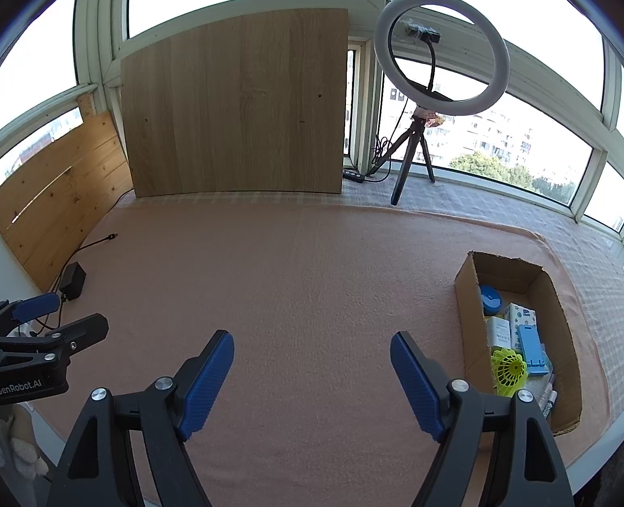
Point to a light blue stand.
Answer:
[529, 347]

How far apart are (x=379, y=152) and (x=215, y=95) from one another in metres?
0.389

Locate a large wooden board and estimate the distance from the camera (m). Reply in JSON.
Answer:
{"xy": [237, 106], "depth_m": 0.427}

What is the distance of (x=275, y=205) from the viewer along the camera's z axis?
488 millimetres

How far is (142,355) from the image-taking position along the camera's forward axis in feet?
0.834

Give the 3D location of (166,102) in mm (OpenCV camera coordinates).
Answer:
(-329, -352, 417)

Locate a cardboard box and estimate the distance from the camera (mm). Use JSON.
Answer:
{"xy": [467, 311], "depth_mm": 273}

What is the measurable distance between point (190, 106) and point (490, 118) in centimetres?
76.3

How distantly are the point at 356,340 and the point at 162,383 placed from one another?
24.6cm

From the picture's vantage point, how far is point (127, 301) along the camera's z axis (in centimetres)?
31.5

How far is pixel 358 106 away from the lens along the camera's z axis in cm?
48.8

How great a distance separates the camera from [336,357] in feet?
0.872

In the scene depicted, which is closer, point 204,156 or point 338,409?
point 338,409

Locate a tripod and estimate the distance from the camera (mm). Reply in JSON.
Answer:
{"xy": [417, 128], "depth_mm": 445}

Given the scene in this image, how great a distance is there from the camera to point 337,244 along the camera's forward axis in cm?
40.1

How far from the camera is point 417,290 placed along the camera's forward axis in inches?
13.05

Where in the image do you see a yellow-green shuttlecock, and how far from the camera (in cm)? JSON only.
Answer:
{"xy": [509, 367], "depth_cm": 20.3}

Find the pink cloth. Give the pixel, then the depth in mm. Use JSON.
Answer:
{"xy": [310, 279], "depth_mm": 350}

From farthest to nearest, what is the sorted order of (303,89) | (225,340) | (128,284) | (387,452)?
(303,89) → (128,284) → (387,452) → (225,340)

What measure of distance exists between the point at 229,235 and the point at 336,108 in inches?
12.46

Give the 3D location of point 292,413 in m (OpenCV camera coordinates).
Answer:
(-0.020, 0.165, 0.218)

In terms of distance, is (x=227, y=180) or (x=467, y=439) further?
(x=227, y=180)

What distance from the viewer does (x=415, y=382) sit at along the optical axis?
7.8 cm
